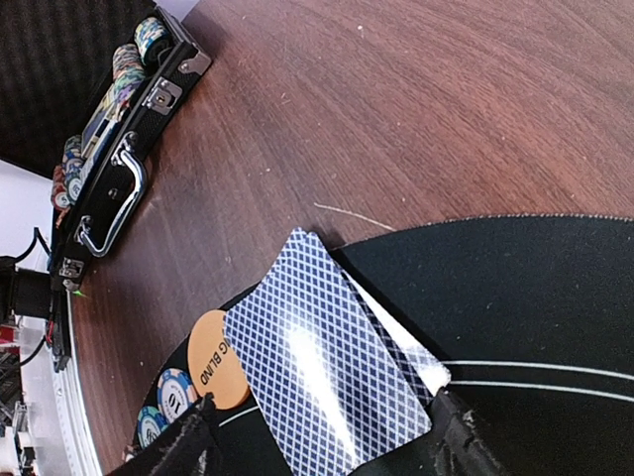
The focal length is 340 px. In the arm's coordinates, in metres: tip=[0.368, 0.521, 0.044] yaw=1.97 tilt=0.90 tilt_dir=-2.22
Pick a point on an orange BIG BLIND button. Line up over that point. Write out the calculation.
Orange BIG BLIND button: pixel (216, 372)
Where the gripper would land: (352, 407)
Gap right in the image ≈ -0.074 m
Gap up in the image ≈ 0.008 m
Image right, in the arm's axes = (cos(yaw), sin(yaw)) = (cos(1.97), sin(1.97)) = (-0.389, 0.921)
Image up, in the arm's axes = (-sin(yaw), cos(yaw)) = (-0.921, -0.389)
Move = gap right × image right + gap up × image up = -0.074 × (-0.389, 0.921) + 0.008 × (-0.921, -0.389) = (0.021, -0.071) m
New position = tip + move = (0.368, 0.521) + (0.021, -0.071) = (0.389, 0.450) m
Distance to move = √(0.021² + (-0.071)²) = 0.074 m
Lined up to begin with (within 0.02 m)? 0.074 ≥ 0.02, so no
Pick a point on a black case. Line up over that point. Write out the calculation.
Black case: pixel (113, 190)
Where the gripper would land: (352, 407)
Gap right in the image ≈ -0.226 m
Gap up in the image ≈ 0.148 m
Image right, in the arm's axes = (cos(yaw), sin(yaw)) = (cos(1.97), sin(1.97)) = (-0.389, 0.921)
Image up, in the arm's axes = (-sin(yaw), cos(yaw)) = (-0.921, -0.389)
Move = gap right × image right + gap up × image up = -0.226 × (-0.389, 0.921) + 0.148 × (-0.921, -0.389) = (-0.048, -0.266) m
New position = tip + move = (0.368, 0.521) + (-0.048, -0.266) = (0.320, 0.255) m
Distance to move = √((-0.048)² + (-0.266)²) = 0.270 m
Lined up to begin with (within 0.02 m)? 0.270 ≥ 0.02, so no
